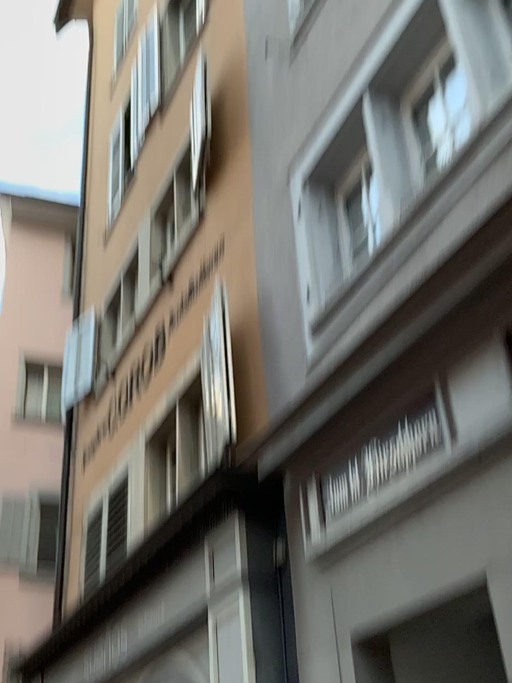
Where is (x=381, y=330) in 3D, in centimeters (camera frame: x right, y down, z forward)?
(52, -4, 364)

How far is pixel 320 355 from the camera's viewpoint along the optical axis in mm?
4692

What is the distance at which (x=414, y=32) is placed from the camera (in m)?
4.61

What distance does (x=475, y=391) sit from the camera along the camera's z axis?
3.50 metres

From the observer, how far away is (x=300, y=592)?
4.71 meters

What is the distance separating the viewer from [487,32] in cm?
415

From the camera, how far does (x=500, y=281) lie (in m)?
3.31

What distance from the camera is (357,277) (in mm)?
4556

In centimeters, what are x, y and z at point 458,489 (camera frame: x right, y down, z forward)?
(83, 61, 357)

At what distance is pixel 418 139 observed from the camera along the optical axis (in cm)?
472

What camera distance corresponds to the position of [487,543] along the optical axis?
11.0 ft

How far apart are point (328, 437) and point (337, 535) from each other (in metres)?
0.49

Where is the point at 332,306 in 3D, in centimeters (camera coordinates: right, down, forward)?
(42, -19, 479)
